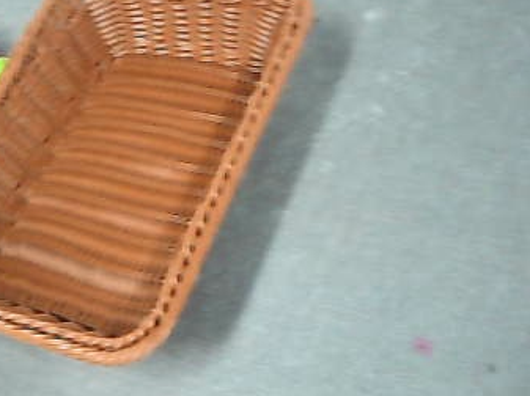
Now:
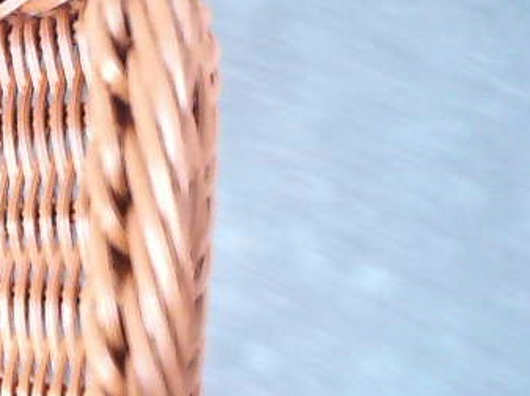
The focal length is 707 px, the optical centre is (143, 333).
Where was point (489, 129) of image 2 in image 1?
[337, 136]
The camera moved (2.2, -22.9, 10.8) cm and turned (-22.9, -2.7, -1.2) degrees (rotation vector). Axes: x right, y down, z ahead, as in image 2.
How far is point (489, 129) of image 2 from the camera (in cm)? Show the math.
Match in image 1: (337, 136)
Lens distortion: small
Without the rotation = (337, 136) rotated by (22.9, 2.7, 1.2) degrees = (432, -230)
Disparity in y = -230 - 129 = -359 px
Pixels from centre = -230 - 333 = -563 px
Depth = (focal length × move down - pixels from centre × move ahead) / disparity = (707 × (-22.9) - (-563) × 10.8) / (-359) = (-16190.3 - (-6080.4)) / (-359) = -10109.9 / (-359) = 28.2 cm
